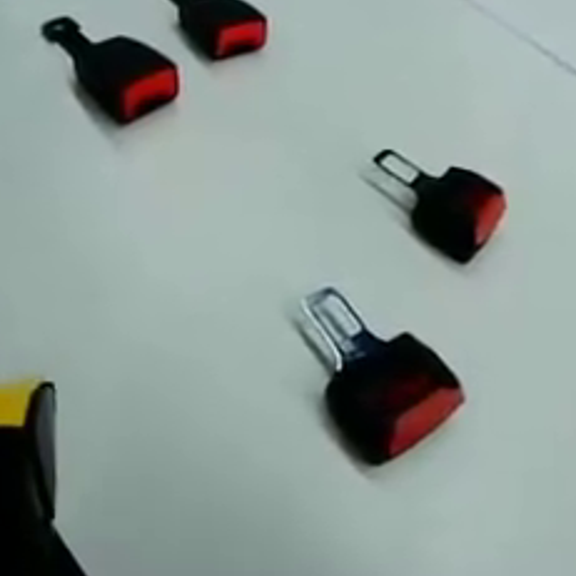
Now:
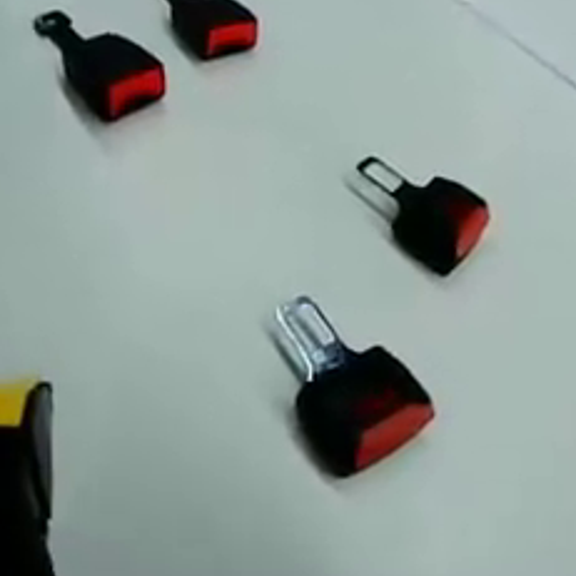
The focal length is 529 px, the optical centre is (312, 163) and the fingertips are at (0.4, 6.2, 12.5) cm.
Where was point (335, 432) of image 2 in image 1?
[367, 420]
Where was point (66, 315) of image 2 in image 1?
[83, 313]
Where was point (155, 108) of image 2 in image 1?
[169, 109]
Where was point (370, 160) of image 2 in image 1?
[385, 153]
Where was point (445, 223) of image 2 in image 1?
[463, 211]
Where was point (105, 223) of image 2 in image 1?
[123, 222]
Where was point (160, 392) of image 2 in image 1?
[185, 388]
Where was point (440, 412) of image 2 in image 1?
[469, 397]
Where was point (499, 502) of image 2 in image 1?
[530, 485]
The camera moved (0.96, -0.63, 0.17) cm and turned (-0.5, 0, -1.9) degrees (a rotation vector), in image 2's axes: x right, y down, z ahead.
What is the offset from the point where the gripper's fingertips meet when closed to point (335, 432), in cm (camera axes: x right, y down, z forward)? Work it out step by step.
Match in image 1: (367, 420)
Lens distortion: too large to triangulate
Estimated depth ≈ 19.7 cm
Right of the camera ≈ 0.9 cm
Down from the camera ≈ 11.0 cm
Offset = (right, down, depth) − fingertips = (0.9, 11.0, 19.7) − (0.4, 6.2, 12.5) = (0.5, 4.8, 7.2) cm
Would closing now pinch that exact spot? no
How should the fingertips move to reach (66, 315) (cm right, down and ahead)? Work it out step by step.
Match in image 1: (83, 313)
Lens distortion: too large to triangulate
Estimated depth ≈ 22.7 cm
Right of the camera ≈ -11.8 cm
Down from the camera ≈ 7.3 cm
Offset = (right, down, depth) − fingertips = (-11.8, 7.3, 22.7) − (0.4, 6.2, 12.5) = (-12.2, 1.1, 10.2) cm
Would closing now pinch that exact spot? no
